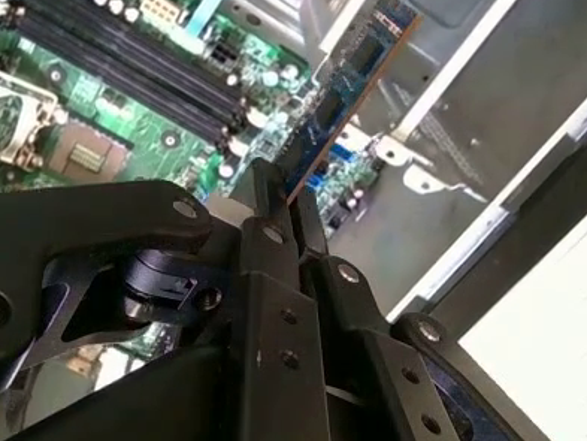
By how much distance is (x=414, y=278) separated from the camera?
277 mm

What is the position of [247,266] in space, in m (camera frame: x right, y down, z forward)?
(-0.008, 0.008, 0.105)

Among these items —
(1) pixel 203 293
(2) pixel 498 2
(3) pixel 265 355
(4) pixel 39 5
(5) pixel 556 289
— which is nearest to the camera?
(3) pixel 265 355

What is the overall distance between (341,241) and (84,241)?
0.962 ft

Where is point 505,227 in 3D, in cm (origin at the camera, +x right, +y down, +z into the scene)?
(7.4, 0.3, 21.3)

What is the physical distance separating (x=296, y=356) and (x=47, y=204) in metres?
0.04

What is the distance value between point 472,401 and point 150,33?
0.28m

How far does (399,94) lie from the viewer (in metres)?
0.31

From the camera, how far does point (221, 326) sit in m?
0.10

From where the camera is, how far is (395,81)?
35.1 cm

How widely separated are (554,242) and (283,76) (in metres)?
0.18

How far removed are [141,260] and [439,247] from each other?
0.19 meters

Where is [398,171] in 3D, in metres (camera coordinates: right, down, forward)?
(0.060, -0.029, 0.348)

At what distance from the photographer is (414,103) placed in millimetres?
210

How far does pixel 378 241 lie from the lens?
1.083 feet

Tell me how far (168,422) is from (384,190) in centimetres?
29.3

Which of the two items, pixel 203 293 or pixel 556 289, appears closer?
pixel 203 293

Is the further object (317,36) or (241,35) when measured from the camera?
(241,35)

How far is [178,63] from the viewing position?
1.072 feet

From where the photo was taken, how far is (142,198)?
10.6 cm

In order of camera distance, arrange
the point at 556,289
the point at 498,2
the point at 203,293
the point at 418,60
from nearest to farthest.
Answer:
the point at 203,293 < the point at 498,2 < the point at 418,60 < the point at 556,289

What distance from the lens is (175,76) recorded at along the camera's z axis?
1.084 feet

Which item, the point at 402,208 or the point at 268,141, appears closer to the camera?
the point at 402,208
